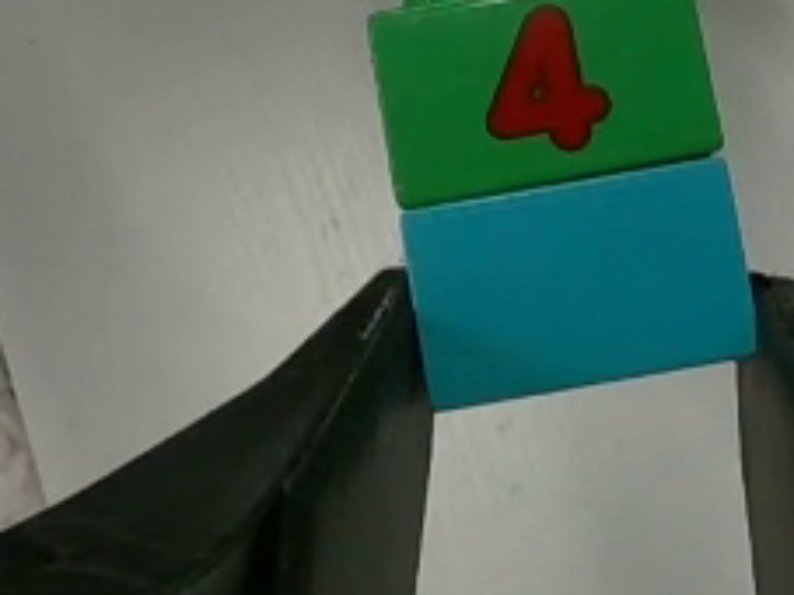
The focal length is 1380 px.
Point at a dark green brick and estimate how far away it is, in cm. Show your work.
Position in the image: (445, 47)
Opposite edges: (382, 94), (702, 38)
Size in the image = √((702 − 382)² + (94 − 38)²) = 325 px
Real size ≈ 3.1 cm
Distance from the camera = focal length × real size / size in the image = 1380 × 3.1 / 325 = 13.2 cm
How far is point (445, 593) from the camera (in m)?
0.380
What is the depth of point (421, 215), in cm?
13.2
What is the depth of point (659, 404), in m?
0.373
